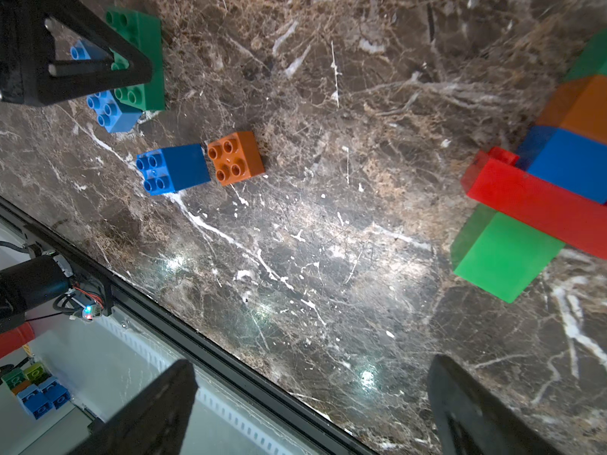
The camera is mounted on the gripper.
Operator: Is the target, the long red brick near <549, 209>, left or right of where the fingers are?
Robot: Right, that's it.
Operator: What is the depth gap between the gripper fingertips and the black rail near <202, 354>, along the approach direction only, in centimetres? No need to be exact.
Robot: 17 centimetres from the fingertips.
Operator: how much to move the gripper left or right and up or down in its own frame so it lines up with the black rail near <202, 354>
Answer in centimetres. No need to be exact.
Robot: The alignment correction needed for the black rail near <202, 354> in gripper coordinates is 15 centimetres to the left and 21 centimetres down.
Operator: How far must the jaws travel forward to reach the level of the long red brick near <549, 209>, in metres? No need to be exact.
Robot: About 0.05 metres, forward only.
